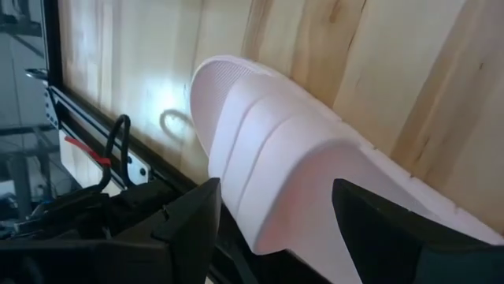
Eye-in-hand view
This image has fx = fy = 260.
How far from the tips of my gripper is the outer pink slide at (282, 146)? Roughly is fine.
3 cm.

